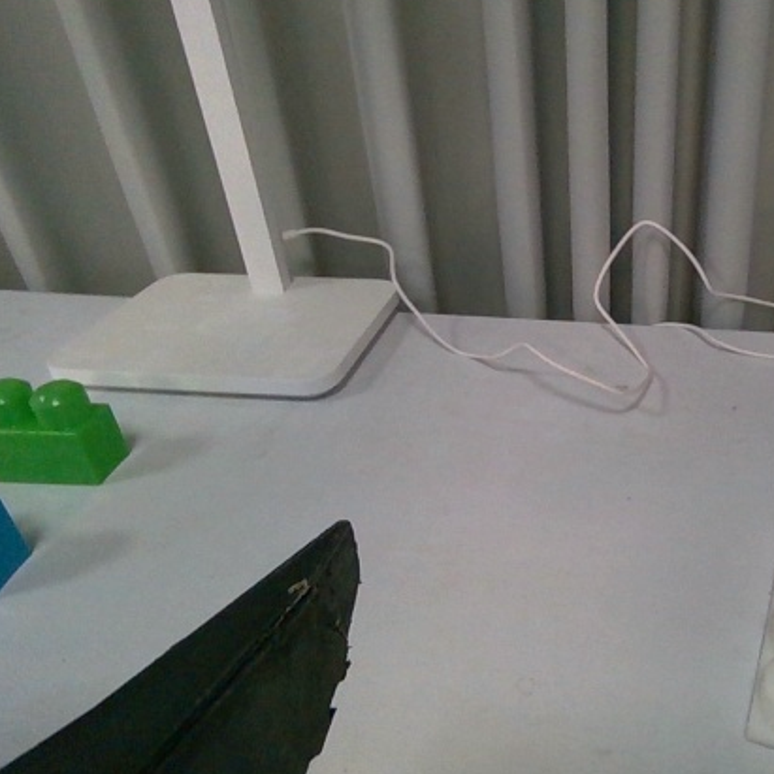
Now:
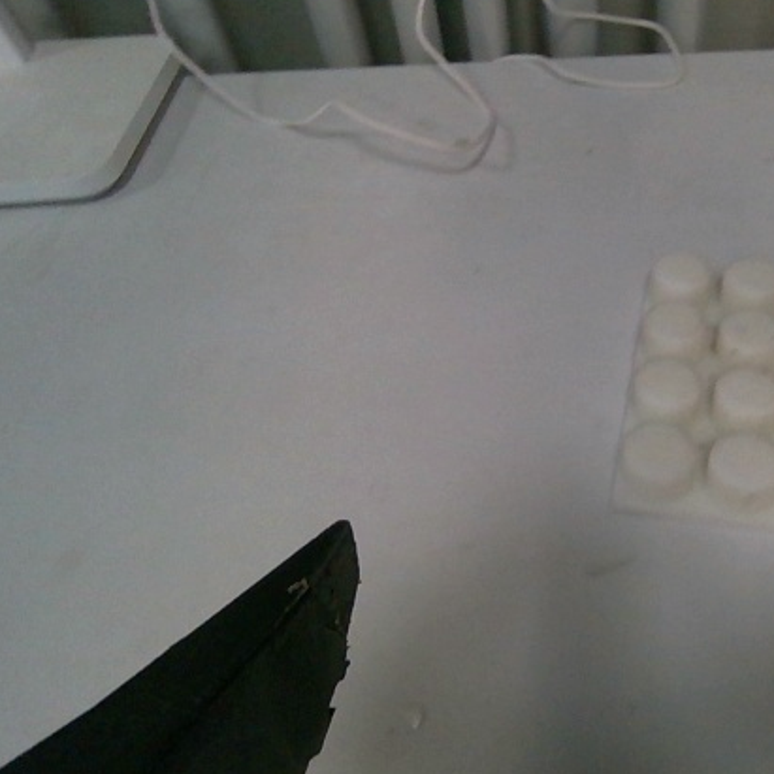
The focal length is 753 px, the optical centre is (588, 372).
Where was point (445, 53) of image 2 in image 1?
[612, 316]
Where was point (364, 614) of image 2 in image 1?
out of view
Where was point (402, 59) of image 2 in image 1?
[575, 318]
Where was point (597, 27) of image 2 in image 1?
[745, 307]
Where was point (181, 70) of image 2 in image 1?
[398, 307]
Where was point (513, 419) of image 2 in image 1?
[656, 635]
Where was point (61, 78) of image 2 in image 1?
[307, 305]
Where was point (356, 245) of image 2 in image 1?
[525, 463]
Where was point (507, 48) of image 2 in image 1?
[664, 317]
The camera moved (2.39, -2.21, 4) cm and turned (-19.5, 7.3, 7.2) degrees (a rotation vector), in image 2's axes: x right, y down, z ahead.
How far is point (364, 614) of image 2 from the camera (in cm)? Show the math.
Match in image 1: out of view, so can't triangulate
Estimated depth: about 25.8 cm
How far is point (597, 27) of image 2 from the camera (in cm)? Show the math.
Match in image 1: (745, 307)
Lens distortion: small
Corrected for the turn = (745, 307) rotated by (19.5, -7.3, -7.2) degrees = (629, 19)
Disparity in x = 629 - 597 = 32 px
Pixels from centre = 629 - 588 = 41 px
Depth = (focal length * move right - pixels from centre * move ahead) / disparity = (753 * 2.39 - 41 * 4) / 32 = (1799.67 - 164) / 32 = 1635.67 / 32 = 51.1 cm
